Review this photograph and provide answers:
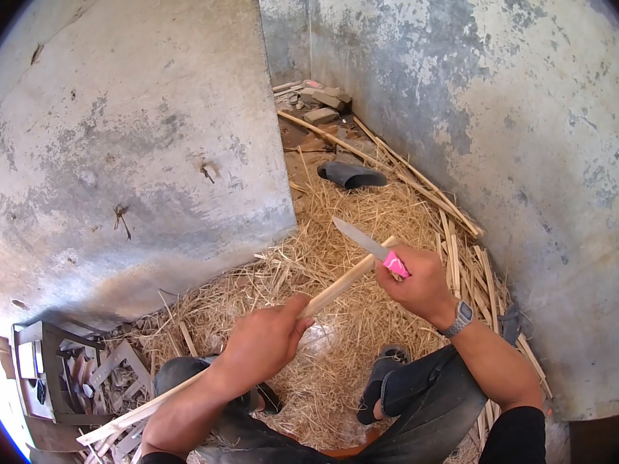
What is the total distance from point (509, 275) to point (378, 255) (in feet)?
2.816

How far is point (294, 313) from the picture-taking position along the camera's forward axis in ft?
0.926

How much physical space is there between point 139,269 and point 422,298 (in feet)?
2.573

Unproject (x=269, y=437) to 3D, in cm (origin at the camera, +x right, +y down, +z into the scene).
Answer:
(-8.6, 42.3, 35.0)

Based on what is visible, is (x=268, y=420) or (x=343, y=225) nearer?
(x=343, y=225)

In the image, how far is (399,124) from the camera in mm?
1061

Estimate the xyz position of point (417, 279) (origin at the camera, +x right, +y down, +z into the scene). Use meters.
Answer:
(0.138, 0.061, 0.281)

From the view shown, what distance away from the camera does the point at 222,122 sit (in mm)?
420

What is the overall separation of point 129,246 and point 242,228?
14.17 inches

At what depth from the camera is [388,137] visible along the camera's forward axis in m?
1.192

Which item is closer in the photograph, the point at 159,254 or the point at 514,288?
the point at 159,254

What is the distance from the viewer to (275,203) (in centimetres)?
69.9

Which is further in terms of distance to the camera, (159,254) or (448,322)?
(159,254)

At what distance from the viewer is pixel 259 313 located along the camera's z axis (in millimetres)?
277

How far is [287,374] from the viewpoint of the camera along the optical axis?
0.716 metres

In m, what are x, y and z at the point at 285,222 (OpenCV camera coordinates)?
(-0.080, -0.032, 0.799)

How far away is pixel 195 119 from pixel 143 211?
0.884 ft

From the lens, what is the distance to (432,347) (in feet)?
2.255

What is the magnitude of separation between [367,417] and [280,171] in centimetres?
77.1

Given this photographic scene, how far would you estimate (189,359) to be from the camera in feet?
1.134

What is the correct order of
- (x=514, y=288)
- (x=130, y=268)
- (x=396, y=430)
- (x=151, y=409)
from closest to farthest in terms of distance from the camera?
(x=151, y=409), (x=396, y=430), (x=130, y=268), (x=514, y=288)

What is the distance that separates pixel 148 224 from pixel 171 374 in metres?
0.391

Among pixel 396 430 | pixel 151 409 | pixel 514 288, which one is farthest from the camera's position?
pixel 514 288
